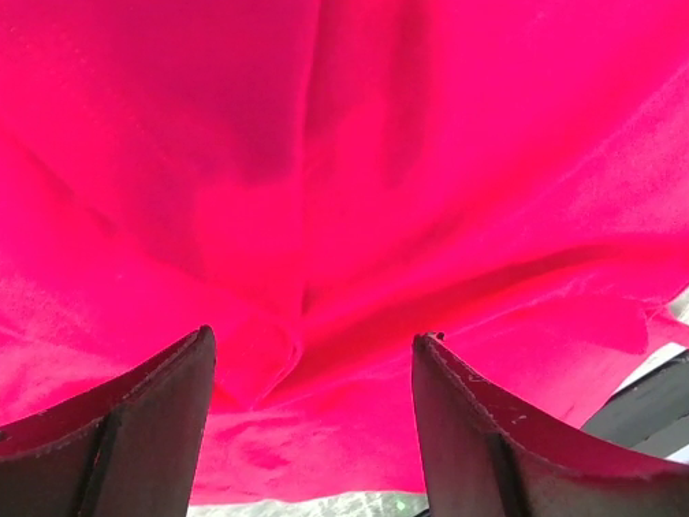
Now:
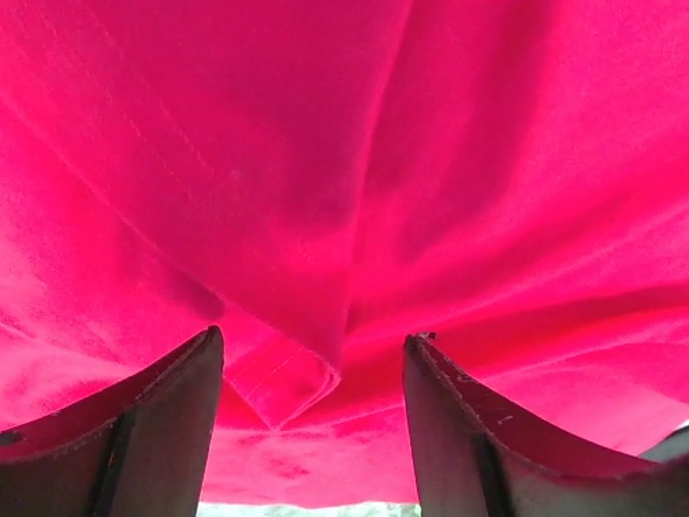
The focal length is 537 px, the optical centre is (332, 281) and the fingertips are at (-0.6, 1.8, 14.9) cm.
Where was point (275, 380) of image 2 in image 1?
[246, 362]
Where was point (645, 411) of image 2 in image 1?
[588, 372]
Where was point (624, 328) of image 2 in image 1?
[546, 285]
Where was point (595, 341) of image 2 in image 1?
[522, 298]
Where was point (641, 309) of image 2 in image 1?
[558, 267]
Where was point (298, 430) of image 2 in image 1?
[272, 412]
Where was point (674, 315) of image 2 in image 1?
[587, 269]
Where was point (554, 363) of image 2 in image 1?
[490, 322]
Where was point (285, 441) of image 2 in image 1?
[263, 429]
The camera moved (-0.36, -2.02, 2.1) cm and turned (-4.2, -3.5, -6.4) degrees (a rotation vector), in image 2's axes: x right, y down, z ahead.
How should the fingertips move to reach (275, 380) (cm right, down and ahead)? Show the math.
Same point in image 1: (246, 362)
Lens distortion: small
Corrected for the turn = (246, 362) rotated by (4.2, 3.5, 6.4) degrees = (274, 314)
Shift in y = 314 − 380 = -66 px
Pixels from centre = 314 − 281 = 33 px
Depth = (focal length × move down − pixels from centre × move ahead) / shift = (537 × (-2.02) − 33 × 2.1) / (-66) = (-1084.74 − 69.3) / (-66) = -1154.04 / (-66) = 17.5 cm
Right of the camera = (x − centre x) × depth / focal length = (275 − 332) × 17.5 / 537 = -1.9 cm
Down from the camera = (y − centre y) × depth / focal length = (380 − 281) × 17.5 / 537 = 3.2 cm
Offset = (right, down, depth) − fingertips = (-1.9, 3.2, 17.5) − (-0.6, 1.8, 14.9) = (-1.3, 1.4, 2.6) cm
Between the fingers? no
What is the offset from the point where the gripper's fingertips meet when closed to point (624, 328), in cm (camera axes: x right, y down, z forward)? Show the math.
Same point in image 1: (546, 285)
Lens distortion: small
Corrected for the turn = (546, 285) rotated by (4.2, 3.5, 6.4) degrees = (585, 272)
Shift in y = 272 − 328 = -56 px
Pixels from centre = 272 − 281 = -9 px
Depth = (focal length × move down − pixels from centre × move ahead) / shift = (537 × (-2.02) − (-9) × 2.1) / (-56) = (-1084.74 − (-18.9)) / (-56) = -1065.84 / (-56) = 19.0 cm
Right of the camera = (x − centre x) × depth / focal length = (624 − 332) × 19.0 / 537 = 10.3 cm
Down from the camera = (y − centre y) × depth / focal length = (328 − 281) × 19.0 / 537 = 1.7 cm
Offset = (right, down, depth) − fingertips = (10.3, 1.7, 19.0) − (-0.6, 1.8, 14.9) = (10.9, -0.1, 4.1) cm
Between the fingers? no
